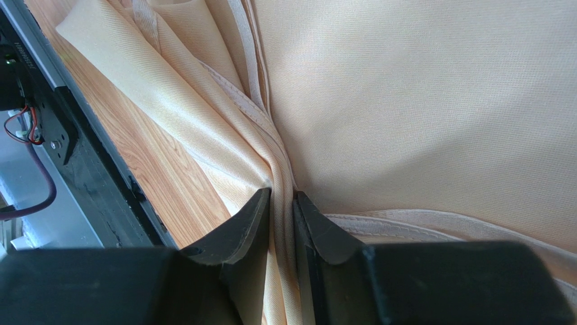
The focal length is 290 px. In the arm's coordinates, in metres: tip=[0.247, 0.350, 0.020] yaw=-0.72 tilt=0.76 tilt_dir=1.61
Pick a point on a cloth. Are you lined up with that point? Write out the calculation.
Cloth: at (391, 105)
Going straight down, the gripper lands at: (291, 189)
Offset right in the picture ≈ 0.046 m
Offset up in the picture ≈ 0.049 m
Picture right, in the arm's axes = (cos(yaw), sin(yaw)) = (cos(-0.72), sin(-0.72)) = (0.752, -0.659)
Picture up, in the arm's axes = (-sin(yaw), cos(yaw)) = (0.659, 0.752)
Move = offset right × picture right + offset up × picture up = 0.046 × (0.752, -0.659) + 0.049 × (0.659, 0.752) = (0.067, 0.007) m
New position = tip + move = (0.247, 0.350) + (0.067, 0.007) = (0.314, 0.357) m
Length of the move = √(0.067² + 0.007²) = 0.067 m
Lined up (within 0.02 m)? 0.067 ≥ 0.02, so no
